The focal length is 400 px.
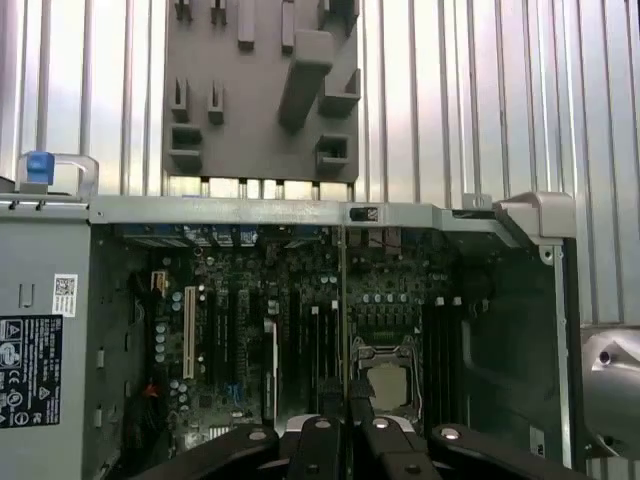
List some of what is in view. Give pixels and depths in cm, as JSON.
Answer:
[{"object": "processor socket", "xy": [385, 385], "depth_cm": 40.2}]

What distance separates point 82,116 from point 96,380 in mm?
284

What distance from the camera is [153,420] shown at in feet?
1.085

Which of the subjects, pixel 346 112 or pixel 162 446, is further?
pixel 346 112

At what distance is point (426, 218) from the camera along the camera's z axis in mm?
269

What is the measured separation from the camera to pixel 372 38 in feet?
1.459

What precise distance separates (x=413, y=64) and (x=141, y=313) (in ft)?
1.282

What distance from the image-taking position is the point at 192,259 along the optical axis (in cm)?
39.2

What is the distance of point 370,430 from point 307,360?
0.944ft

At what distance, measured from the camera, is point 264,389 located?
15.20 inches

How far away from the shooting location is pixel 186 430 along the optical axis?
0.370 meters

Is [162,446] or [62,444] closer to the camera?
[62,444]

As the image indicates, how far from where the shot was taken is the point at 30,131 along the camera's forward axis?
386mm

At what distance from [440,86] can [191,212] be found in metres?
0.340

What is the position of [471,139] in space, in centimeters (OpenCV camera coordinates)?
(17.6, -12.2, 45.2)

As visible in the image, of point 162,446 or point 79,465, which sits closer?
point 79,465

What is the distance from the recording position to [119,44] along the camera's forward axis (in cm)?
42.1

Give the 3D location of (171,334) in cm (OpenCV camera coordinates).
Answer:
(-13.9, 8.4, 37.4)
